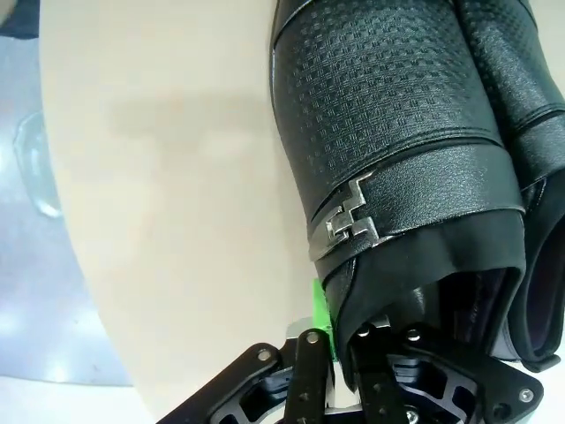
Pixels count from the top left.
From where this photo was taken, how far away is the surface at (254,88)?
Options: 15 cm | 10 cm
15 cm
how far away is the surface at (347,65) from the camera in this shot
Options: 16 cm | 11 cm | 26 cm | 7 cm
11 cm
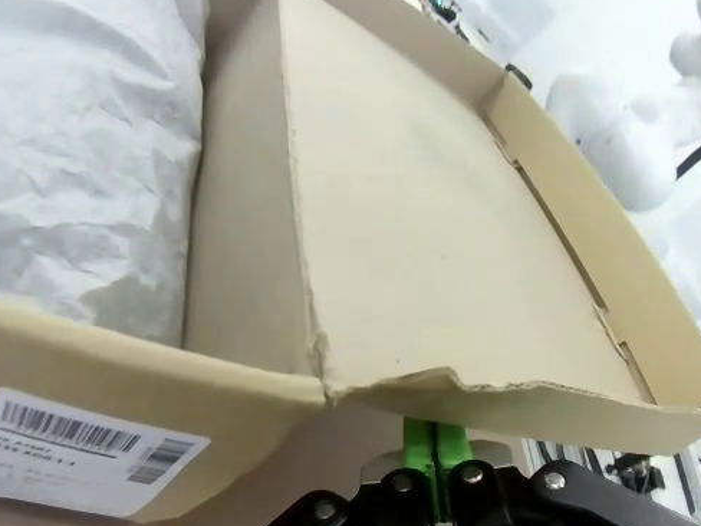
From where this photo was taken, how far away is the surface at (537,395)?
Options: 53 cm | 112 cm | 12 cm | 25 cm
12 cm
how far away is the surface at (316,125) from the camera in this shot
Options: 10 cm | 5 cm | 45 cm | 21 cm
21 cm
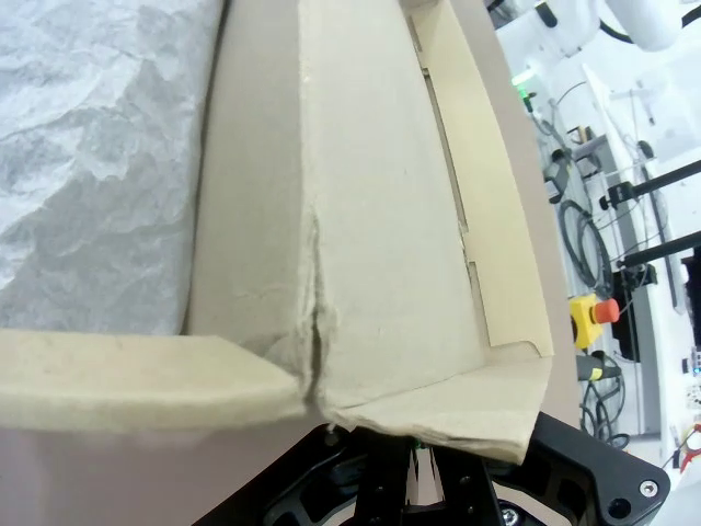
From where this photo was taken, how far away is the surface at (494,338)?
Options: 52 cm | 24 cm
24 cm
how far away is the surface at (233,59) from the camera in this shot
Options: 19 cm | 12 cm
12 cm
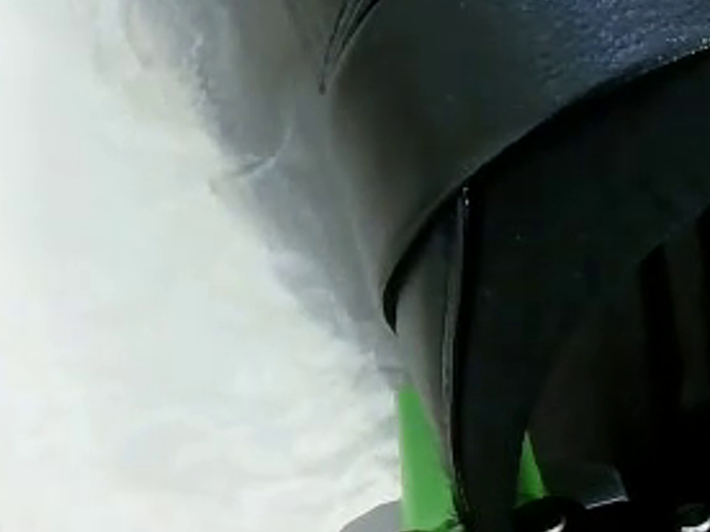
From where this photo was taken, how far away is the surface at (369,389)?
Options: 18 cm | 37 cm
18 cm
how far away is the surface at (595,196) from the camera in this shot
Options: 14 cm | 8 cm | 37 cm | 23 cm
8 cm
